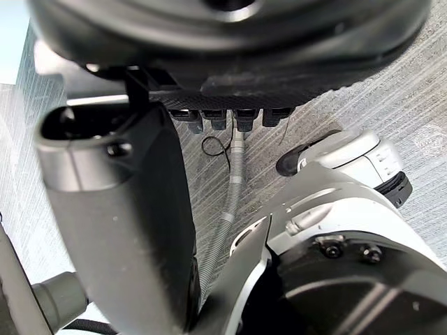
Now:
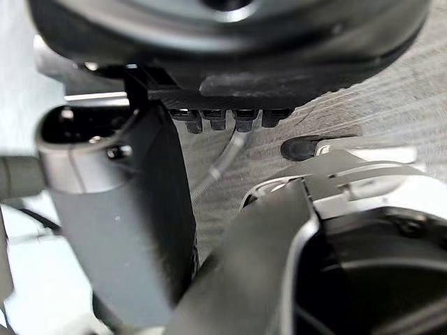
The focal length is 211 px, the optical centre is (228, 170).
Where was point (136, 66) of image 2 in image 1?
on the gripper
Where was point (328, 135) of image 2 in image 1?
[315, 138]
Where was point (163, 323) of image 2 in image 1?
out of view
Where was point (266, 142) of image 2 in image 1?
[263, 167]
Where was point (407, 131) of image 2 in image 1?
[384, 106]
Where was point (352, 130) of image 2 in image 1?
[333, 125]
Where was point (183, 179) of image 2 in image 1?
on the gripper
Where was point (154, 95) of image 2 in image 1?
on the gripper
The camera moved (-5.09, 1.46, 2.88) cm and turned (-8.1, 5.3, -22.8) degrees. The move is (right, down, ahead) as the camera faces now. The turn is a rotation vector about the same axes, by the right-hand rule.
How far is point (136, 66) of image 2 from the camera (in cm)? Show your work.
Same point in image 1: it moves with the camera, so can't triangulate
Depth: about 5.2 cm
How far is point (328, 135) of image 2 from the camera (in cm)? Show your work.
Same point in image 1: (315, 138)
Lens distortion: small
Corrected for the turn = (315, 138) rotated by (8.1, -5.3, 22.8) degrees = (306, 142)
Disparity in x = 306 - 328 = -22 px
Pixels from centre = 306 - 228 = 78 px
Depth = (focal length * move right - pixels from centre * move ahead) / disparity = (211 * (-5.09) - 78 * 2.88) / (-22) = (-1073.99 - 224.64) / (-22) = -1298.63 / (-22) = 59.0 cm
